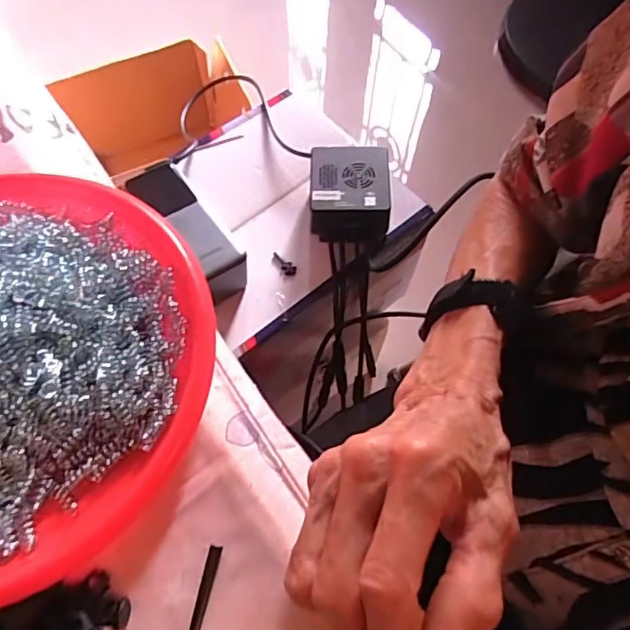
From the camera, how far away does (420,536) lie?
180 millimetres

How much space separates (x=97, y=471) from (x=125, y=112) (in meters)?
0.85

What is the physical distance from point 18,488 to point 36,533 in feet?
0.07

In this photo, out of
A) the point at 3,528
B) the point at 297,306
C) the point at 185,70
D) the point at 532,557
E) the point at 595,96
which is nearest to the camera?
the point at 3,528

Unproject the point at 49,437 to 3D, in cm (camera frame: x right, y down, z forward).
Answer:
(-13.1, 6.0, 26.1)

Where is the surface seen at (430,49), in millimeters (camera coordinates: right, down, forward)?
(512, -1177, 2357)

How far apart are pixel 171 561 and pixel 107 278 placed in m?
0.15

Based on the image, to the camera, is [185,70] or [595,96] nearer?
[595,96]

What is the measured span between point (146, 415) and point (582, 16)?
125.6 cm

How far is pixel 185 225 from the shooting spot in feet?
1.49

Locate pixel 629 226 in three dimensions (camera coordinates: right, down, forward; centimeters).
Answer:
(15.2, -4.3, 25.6)

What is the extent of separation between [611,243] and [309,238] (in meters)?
0.29

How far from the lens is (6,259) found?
0.29m

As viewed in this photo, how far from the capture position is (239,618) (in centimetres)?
23.9

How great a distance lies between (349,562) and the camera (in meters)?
0.19

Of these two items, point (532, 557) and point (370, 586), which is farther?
point (532, 557)

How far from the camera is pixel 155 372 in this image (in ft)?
0.90

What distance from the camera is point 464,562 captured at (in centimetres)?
19.4

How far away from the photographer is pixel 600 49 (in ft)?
0.91

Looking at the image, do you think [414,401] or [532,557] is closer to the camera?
[414,401]

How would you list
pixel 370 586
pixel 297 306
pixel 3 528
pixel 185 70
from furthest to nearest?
pixel 185 70, pixel 297 306, pixel 3 528, pixel 370 586

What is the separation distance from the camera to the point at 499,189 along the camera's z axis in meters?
0.36

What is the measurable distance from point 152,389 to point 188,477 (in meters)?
0.05
